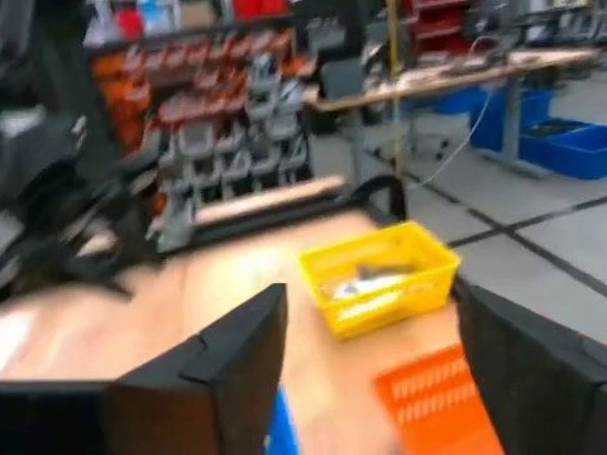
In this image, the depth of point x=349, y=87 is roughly 214.1 centimeters.
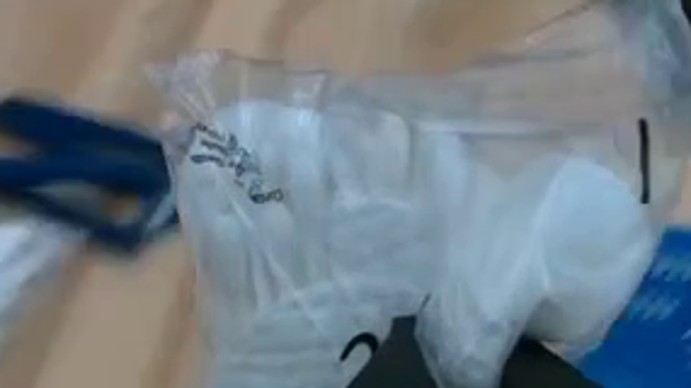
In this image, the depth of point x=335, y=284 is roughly 10.5 centimeters.
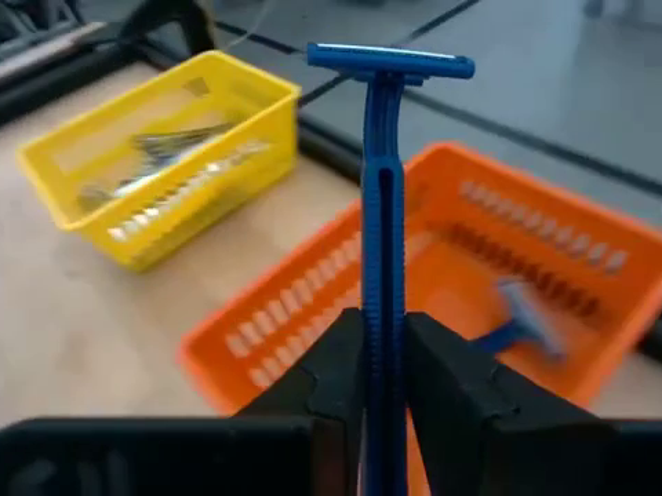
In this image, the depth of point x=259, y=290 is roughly 17.4 centimeters.
